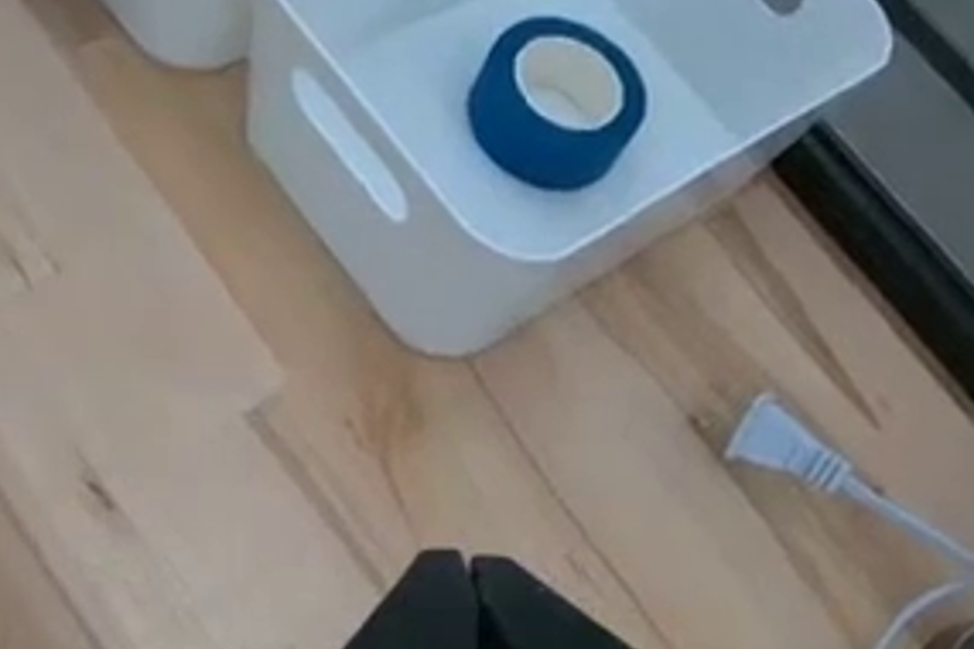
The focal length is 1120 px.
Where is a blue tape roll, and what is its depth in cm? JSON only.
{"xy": [555, 93], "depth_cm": 40.8}
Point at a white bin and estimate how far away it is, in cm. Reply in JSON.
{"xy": [466, 247], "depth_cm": 31.3}
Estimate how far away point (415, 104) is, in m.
0.417
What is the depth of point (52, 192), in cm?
37.1
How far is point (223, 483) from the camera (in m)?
0.345
